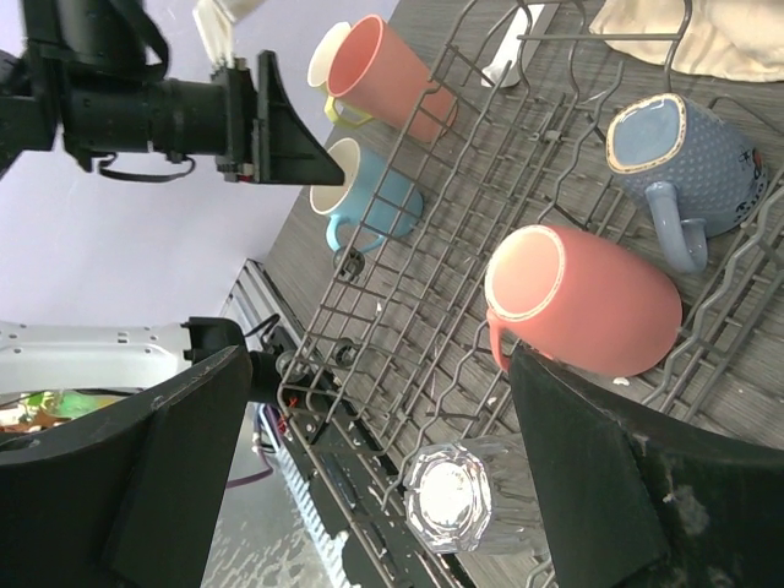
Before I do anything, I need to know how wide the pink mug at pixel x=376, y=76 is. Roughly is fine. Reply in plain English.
Something like 8 centimeters.
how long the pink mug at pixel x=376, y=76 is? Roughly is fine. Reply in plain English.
around 14 centimeters
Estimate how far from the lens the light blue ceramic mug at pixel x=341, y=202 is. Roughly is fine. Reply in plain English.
Maybe 47 centimeters.
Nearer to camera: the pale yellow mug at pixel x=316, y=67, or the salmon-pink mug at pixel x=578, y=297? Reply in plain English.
The salmon-pink mug, it seems.
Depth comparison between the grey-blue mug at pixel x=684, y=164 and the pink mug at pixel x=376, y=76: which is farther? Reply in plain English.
It's the pink mug.
